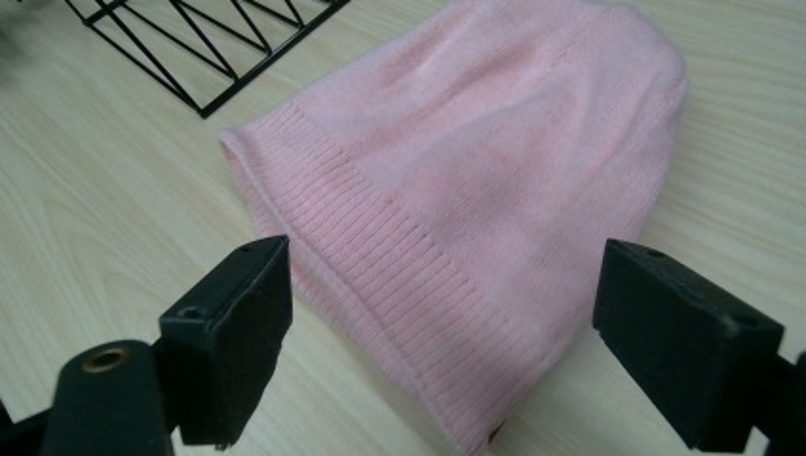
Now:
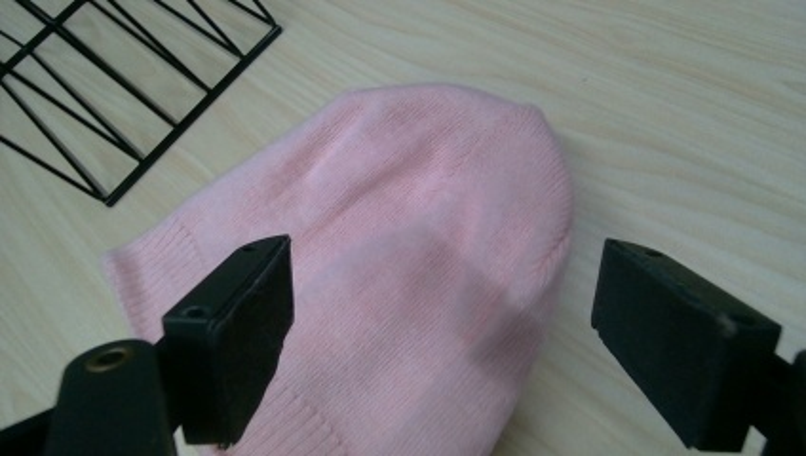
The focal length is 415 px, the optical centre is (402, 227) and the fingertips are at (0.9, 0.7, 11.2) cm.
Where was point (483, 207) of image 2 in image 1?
[585, 91]
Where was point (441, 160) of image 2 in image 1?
[546, 53]
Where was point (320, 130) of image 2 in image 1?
[433, 29]
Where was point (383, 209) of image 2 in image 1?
[490, 95]
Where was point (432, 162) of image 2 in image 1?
[537, 56]
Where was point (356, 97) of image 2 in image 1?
[467, 2]
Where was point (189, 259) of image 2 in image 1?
[307, 131]
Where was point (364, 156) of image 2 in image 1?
[475, 48]
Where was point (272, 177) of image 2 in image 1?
[388, 67]
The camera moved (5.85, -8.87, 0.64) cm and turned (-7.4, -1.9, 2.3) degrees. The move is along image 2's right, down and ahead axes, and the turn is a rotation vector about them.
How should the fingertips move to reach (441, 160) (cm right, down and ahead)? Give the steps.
Match in image 1: (546, 53)
Lens distortion: small
Corrected for the turn = (546, 53) rotated by (7.4, 1.9, -2.3) degrees = (563, -23)
Shift in y = -23 - 160 = -183 px
Pixels from centre = -23 - 227 = -250 px
Depth = (focal length * move down - pixels from centre * move ahead) / shift = (415 * (-8.87) - (-250) * 0.64) / (-183) = (-3681.05 - (-160)) / (-183) = -3521.05 / (-183) = 19.2 cm
Right of the camera = (x - centre x) * depth / focal length = (441 - 402) * 19.2 / 415 = 1.8 cm
Down from the camera = (y - centre y) * depth / focal length = (160 - 227) * 19.2 / 415 = -3.1 cm
Offset = (right, down, depth) - fingertips = (1.8, -3.1, 19.2) - (0.9, 0.7, 11.2) = (0.9, -3.8, 8.0) cm
Would the fingertips close on that exact spot? no
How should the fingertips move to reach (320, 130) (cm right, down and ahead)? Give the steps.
Match in image 1: (433, 29)
Lens distortion: small
Corrected for the turn = (433, 29) rotated by (7.4, 1.9, -2.3) degrees = (440, -44)
Shift in y = -44 - 130 = -174 px
Pixels from centre = -44 - 227 = -271 px
Depth = (focal length * move down - pixels from centre * move ahead) / shift = (415 * (-8.87) - (-271) * 0.64) / (-174) = (-3681.05 - (-173.44)) / (-174) = -3507.61 / (-174) = 20.2 cm
Right of the camera = (x - centre x) * depth / focal length = (320 - 402) * 20.2 / 415 = -4.0 cm
Down from the camera = (y - centre y) * depth / focal length = (130 - 227) * 20.2 / 415 = -4.7 cm
Offset = (right, down, depth) - fingertips = (-4.0, -4.7, 20.2) - (0.9, 0.7, 11.2) = (-4.9, -5.4, 9.0) cm
Would the fingertips close on that exact spot? no
